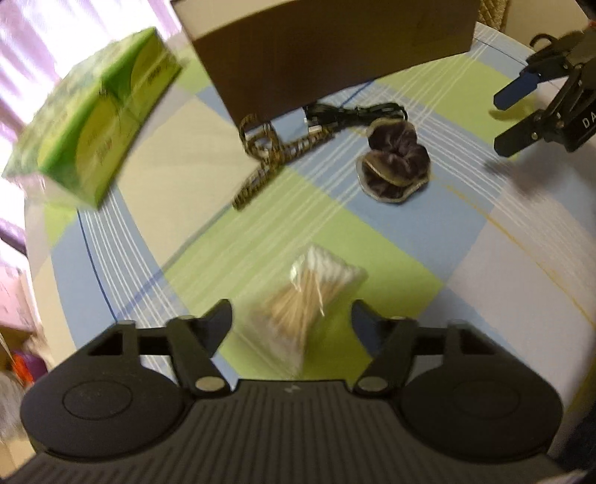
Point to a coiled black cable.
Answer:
[350, 115]

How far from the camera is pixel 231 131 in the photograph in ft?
0.88

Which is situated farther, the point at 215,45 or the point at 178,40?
the point at 178,40

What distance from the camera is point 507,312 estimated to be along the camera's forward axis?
0.499ft

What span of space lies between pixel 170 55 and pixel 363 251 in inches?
14.93

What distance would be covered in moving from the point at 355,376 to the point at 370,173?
0.466 feet

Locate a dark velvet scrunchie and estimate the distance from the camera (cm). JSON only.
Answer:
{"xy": [395, 168], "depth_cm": 17.7}

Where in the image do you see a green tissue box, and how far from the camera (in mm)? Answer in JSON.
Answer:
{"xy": [93, 123], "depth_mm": 232}

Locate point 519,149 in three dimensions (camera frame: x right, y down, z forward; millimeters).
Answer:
(161, -63, 141)

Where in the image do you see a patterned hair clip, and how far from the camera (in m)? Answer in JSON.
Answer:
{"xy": [268, 164], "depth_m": 0.228}

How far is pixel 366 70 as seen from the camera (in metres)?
0.25

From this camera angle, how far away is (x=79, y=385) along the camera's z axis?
1.84 inches

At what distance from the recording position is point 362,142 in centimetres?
23.2

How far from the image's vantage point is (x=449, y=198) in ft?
0.64

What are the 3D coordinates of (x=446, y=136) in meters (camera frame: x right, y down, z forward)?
(0.143, -0.093, 0.216)

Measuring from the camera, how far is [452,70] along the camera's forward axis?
0.814 ft

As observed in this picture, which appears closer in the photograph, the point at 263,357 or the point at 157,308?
the point at 263,357

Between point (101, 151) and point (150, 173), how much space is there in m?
0.07

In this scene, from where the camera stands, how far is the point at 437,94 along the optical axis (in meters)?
0.24

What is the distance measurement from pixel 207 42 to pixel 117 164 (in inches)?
8.02

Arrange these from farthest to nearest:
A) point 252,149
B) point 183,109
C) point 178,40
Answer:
point 178,40 → point 183,109 → point 252,149
